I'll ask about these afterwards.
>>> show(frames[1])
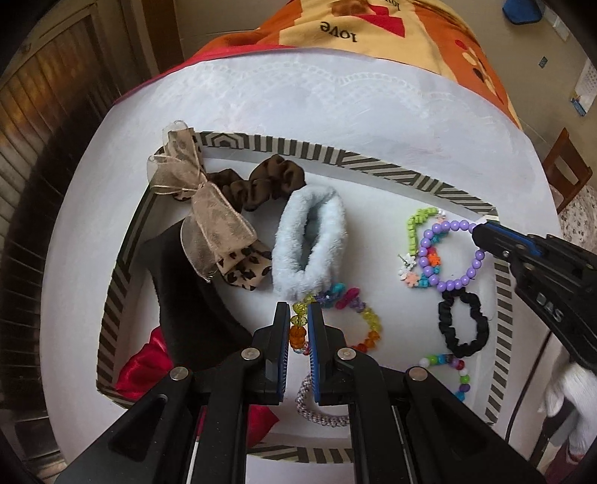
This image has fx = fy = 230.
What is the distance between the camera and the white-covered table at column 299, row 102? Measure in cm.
20.7 centimetres
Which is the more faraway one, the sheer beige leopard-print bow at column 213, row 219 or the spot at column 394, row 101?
the spot at column 394, row 101
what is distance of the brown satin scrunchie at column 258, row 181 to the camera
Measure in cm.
15.6 centimetres
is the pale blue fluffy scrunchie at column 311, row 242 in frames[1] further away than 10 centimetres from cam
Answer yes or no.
yes
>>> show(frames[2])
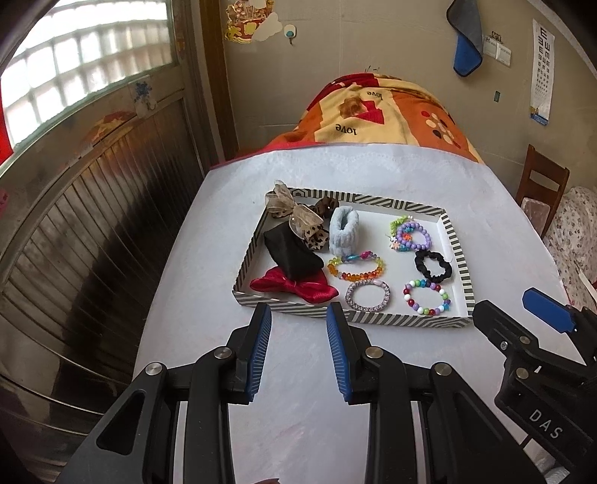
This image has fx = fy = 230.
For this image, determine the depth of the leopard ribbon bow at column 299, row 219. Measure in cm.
34.2 centimetres
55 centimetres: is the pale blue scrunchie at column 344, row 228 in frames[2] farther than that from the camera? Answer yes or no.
no
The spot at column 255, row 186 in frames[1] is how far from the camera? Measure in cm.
15.5 centimetres
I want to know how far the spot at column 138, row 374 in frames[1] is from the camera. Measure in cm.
10.4 centimetres
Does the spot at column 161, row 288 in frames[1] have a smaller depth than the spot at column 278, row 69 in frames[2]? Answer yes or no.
yes
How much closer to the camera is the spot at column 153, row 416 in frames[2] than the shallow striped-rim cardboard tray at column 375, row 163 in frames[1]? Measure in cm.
13.9 centimetres
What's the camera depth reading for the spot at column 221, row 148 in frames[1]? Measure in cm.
19.1 centimetres
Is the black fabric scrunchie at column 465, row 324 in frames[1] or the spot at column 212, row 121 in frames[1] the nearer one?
the black fabric scrunchie at column 465, row 324 in frames[1]
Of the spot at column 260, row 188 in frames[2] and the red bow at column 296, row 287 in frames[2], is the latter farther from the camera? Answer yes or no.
no
